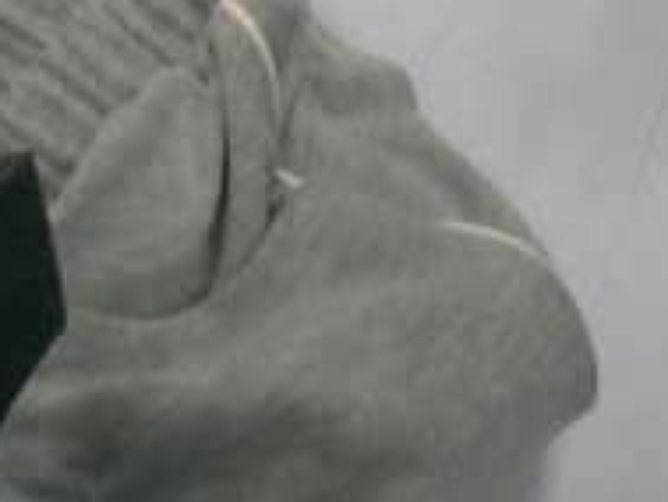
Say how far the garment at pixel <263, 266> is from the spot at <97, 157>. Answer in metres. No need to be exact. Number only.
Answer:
0.04
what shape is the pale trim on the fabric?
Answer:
It's a thin, gently curved strip.
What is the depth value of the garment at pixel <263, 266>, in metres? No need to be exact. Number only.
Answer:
0.15
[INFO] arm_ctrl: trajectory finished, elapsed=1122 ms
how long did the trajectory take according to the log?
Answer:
The trajectory took 1122 ms.
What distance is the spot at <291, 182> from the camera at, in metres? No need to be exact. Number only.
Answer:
0.17
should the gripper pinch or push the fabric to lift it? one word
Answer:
Pinch
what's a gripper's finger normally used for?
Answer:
It's used to grasp and hold objects.
